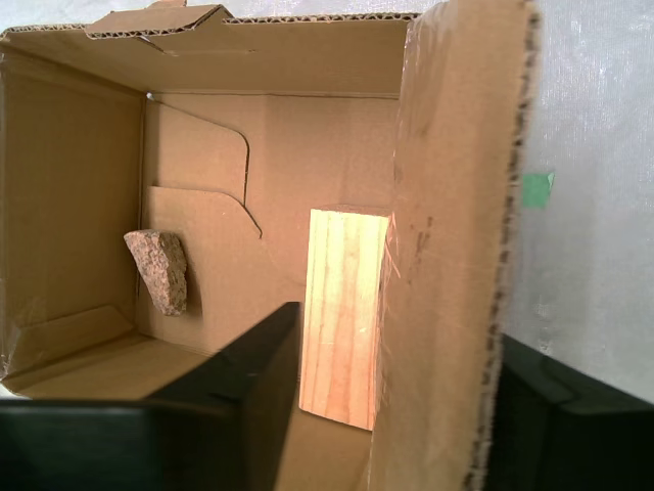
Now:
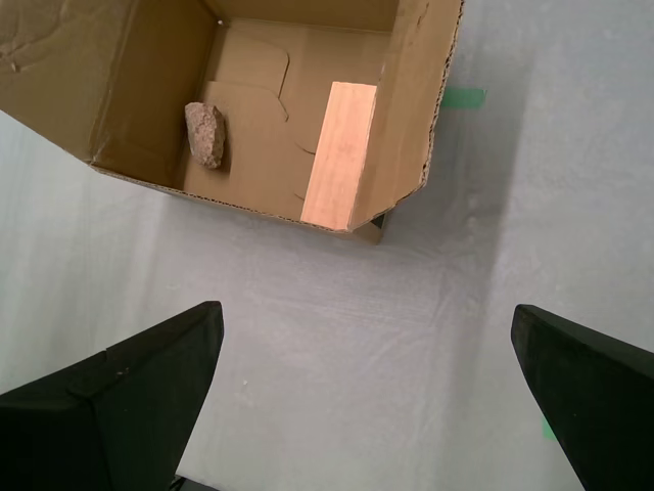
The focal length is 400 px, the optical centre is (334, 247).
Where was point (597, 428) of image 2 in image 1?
on the gripper
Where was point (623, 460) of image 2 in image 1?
on the gripper
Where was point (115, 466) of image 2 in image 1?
on the gripper
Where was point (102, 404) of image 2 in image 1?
on the gripper
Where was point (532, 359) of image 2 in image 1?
on the gripper
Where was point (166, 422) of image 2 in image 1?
on the gripper
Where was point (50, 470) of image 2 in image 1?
on the gripper
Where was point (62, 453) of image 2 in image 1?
on the gripper
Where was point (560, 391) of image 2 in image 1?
on the gripper
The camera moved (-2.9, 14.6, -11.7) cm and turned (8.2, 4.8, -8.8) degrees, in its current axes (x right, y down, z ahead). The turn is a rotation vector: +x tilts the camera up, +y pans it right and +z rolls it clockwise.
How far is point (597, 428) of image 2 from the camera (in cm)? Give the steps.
Same point in image 1: it moves with the camera, so can't triangulate
Depth ≈ 7.7 cm
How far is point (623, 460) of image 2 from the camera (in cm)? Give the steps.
Same point in image 1: it moves with the camera, so can't triangulate
Depth ≈ 7.2 cm
